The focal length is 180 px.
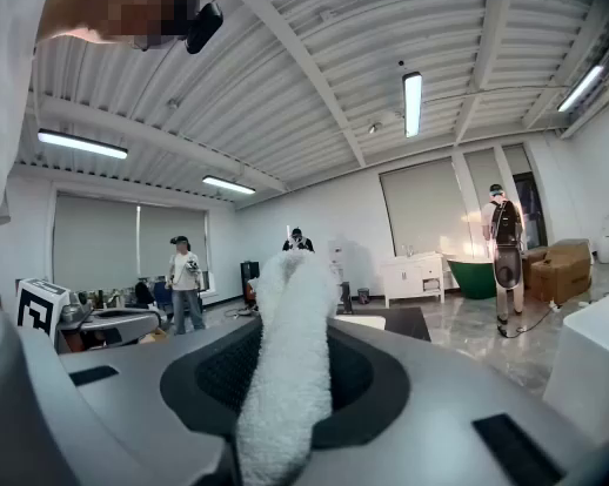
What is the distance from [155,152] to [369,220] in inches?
160.71

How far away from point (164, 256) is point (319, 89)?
4320 mm

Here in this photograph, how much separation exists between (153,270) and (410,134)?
5.43m

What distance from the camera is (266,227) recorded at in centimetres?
464.7

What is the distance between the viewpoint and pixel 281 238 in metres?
4.46

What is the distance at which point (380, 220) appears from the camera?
3.48 metres

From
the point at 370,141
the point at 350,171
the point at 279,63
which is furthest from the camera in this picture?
the point at 350,171

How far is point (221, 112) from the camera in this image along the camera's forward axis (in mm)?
1646

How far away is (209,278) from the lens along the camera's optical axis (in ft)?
13.81

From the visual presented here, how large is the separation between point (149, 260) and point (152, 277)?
395 mm

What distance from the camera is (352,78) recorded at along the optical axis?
4.744 ft

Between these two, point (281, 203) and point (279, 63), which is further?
point (281, 203)

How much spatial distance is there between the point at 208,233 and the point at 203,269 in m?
0.97

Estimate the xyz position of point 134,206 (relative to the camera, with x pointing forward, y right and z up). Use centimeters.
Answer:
(277.8, -361.9, 72.9)

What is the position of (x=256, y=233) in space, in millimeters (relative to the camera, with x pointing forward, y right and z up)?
(4786, -1316, 268)

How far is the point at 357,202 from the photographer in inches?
144.08

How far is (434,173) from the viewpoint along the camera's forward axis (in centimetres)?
301.0

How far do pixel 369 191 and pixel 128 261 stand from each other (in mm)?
5252

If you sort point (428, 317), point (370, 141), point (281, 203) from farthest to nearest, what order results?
1. point (281, 203)
2. point (370, 141)
3. point (428, 317)

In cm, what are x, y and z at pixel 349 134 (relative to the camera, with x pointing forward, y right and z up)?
(229.7, 68.8, 157.3)

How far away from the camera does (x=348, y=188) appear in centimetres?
372.6

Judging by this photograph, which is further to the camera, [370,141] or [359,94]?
[370,141]

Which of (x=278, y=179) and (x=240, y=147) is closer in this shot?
(x=240, y=147)
